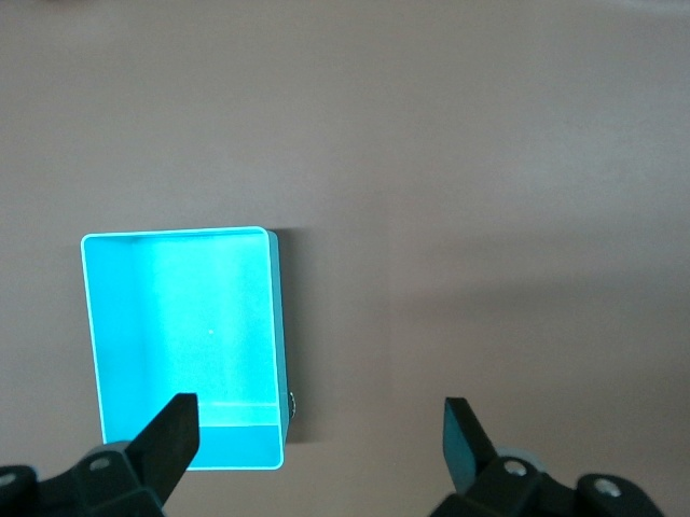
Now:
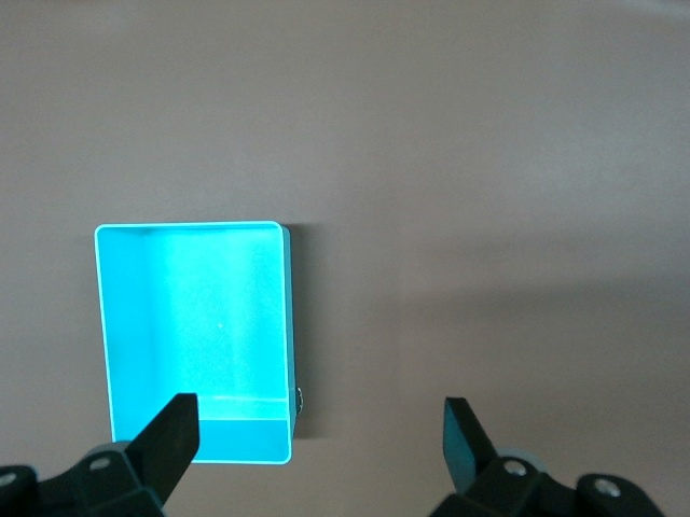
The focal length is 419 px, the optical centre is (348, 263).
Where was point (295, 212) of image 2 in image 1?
[283, 217]
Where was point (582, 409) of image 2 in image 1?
[575, 406]
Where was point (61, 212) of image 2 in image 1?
[48, 222]
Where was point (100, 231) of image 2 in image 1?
[87, 240]
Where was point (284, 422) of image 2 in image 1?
[275, 427]
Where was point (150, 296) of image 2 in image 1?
[139, 304]
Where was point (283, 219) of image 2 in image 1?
[270, 223]
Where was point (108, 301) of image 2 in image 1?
[96, 310]
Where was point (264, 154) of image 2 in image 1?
[250, 159]
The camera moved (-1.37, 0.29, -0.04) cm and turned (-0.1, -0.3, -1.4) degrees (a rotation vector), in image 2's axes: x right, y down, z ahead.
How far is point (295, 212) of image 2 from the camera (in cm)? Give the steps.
Match in image 1: (283, 217)
Lens distortion: small
With the camera's turn undone = (283, 217) rotated by (0.1, 0.3, 1.4) degrees = (286, 215)
Parallax in x = 286 - 295 = -9 px, too small to triangulate
Depth: about 61.4 cm
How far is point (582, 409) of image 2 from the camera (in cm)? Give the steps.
Match in image 1: (575, 406)
Lens distortion: small
With the camera's turn undone = (575, 406) rotated by (0.1, 0.3, 1.4) degrees = (574, 411)
Parallax in x = 574 - 582 = -8 px, too small to triangulate
Depth: about 63.2 cm
